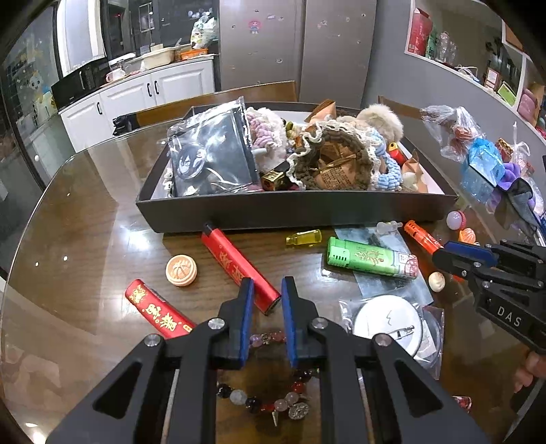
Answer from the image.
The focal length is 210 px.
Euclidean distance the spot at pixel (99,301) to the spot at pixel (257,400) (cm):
15
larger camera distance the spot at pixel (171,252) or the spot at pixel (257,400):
spot at pixel (171,252)
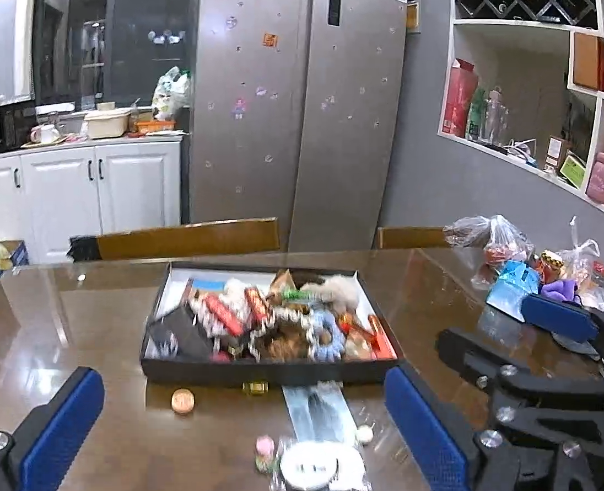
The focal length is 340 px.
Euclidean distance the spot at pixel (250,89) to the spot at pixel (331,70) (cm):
35
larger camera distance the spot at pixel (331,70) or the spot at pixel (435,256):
spot at pixel (331,70)
